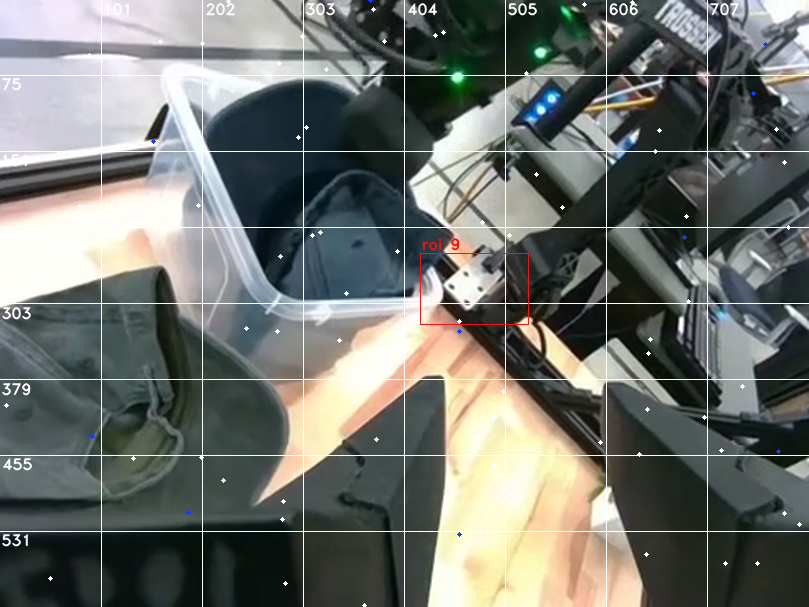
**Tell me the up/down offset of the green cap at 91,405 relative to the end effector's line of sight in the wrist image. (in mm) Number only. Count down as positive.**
137

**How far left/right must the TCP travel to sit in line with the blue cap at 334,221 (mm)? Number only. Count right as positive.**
-133

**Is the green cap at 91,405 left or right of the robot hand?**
left

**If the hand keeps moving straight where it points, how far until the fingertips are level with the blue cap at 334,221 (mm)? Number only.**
349

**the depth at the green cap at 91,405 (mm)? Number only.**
378

